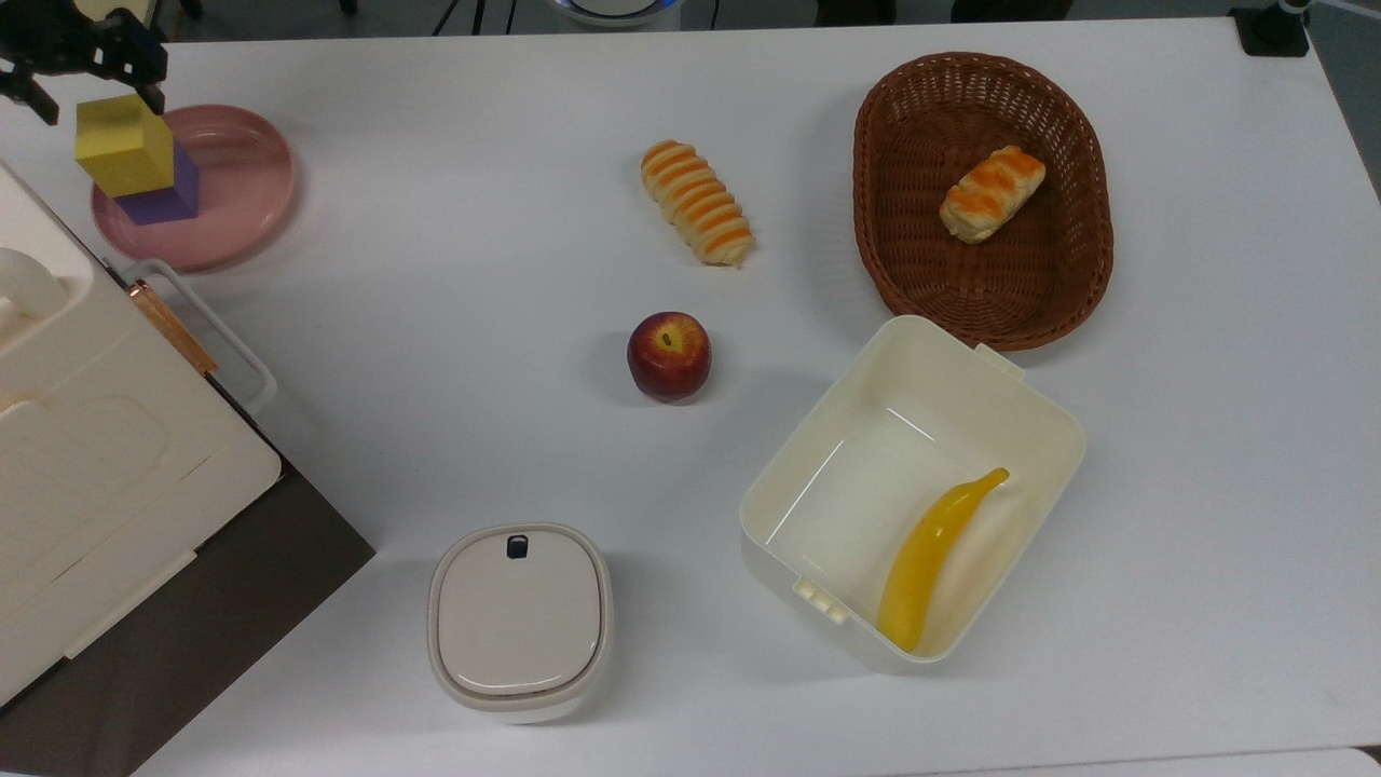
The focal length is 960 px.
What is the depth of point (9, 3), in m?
0.693
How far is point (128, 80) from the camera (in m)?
0.803
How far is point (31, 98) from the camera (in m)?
0.814
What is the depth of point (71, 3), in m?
0.746
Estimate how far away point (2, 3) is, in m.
0.693
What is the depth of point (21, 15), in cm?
70.5
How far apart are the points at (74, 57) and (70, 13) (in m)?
0.039
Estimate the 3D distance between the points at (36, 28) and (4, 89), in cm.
12.1
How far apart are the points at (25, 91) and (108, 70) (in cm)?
8.1
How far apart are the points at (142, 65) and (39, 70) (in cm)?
8.1
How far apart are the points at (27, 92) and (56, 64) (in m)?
0.059
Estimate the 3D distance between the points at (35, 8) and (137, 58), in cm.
8.2
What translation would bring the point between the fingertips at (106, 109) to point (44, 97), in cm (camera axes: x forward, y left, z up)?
-1.8, 4.2, 0.5
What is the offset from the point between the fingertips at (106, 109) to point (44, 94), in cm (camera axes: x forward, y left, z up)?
-1.8, 4.3, 0.8
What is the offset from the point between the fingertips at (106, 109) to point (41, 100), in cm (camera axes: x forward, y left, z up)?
-2.3, 4.1, 0.1
